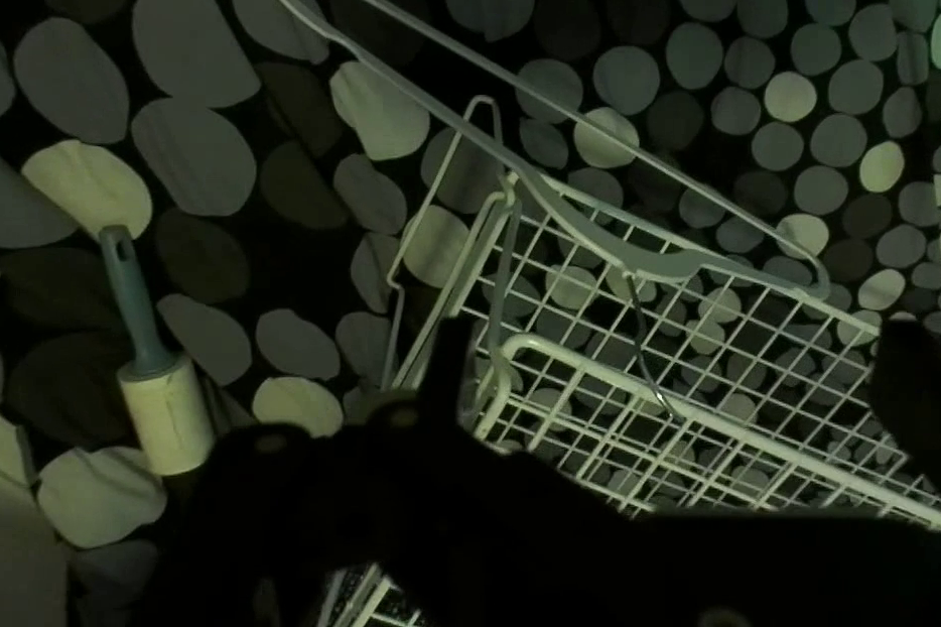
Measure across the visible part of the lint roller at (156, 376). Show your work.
Physical span ~ 23.1 cm
Opposite edges: (105, 227), (190, 474)
Span in pixels = sqrt((190 - 105)**2 + (474 - 227)**2) = 261 px
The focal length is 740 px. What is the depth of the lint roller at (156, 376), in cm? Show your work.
Distance = focal length * physical span / span in pixels = 740 * 23.1 / 261 = 65.5 cm
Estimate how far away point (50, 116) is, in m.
0.593
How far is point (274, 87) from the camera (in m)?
0.583
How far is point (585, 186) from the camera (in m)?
0.631
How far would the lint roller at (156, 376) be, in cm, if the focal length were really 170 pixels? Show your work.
Distance = focal length * physical span / span in pixels = 170 * 23.1 / 261 = 15.0 cm
